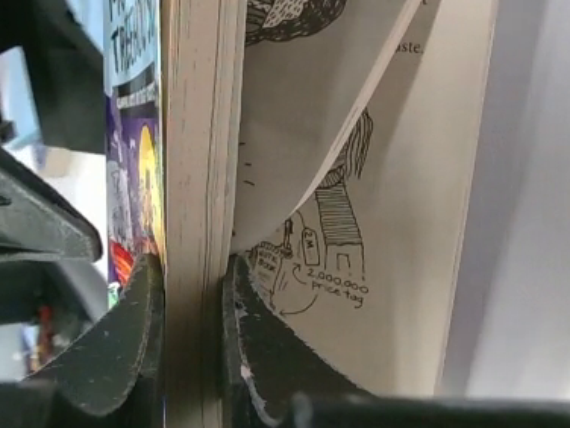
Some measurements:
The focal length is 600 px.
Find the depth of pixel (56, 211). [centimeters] It's about 19.6 cm away.
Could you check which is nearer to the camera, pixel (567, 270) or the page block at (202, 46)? the page block at (202, 46)
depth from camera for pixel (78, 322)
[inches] Depth: 19.5 in.
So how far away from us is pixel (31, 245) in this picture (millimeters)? That's 204 mm.
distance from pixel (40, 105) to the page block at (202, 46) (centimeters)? roughly 19.1 cm
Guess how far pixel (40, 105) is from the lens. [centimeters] 27.7 cm, roughly.
